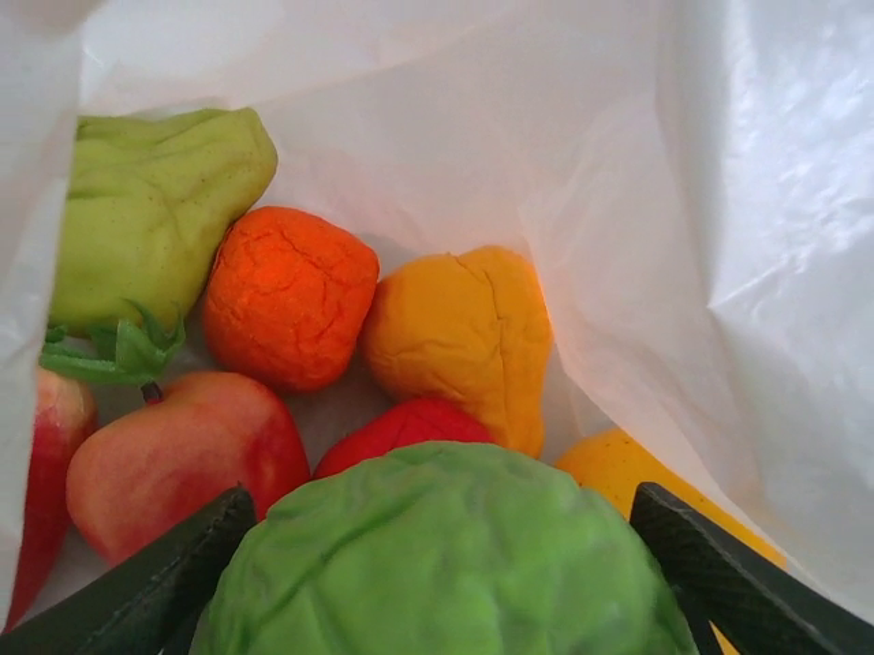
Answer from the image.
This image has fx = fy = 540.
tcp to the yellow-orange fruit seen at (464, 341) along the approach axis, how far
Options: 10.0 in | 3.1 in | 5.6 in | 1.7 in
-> 3.1 in
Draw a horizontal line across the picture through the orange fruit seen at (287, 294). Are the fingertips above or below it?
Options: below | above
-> below
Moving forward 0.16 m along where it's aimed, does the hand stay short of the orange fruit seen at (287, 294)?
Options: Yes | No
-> No
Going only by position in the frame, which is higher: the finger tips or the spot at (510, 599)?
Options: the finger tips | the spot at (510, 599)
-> the finger tips
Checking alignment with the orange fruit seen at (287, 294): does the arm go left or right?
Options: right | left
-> left
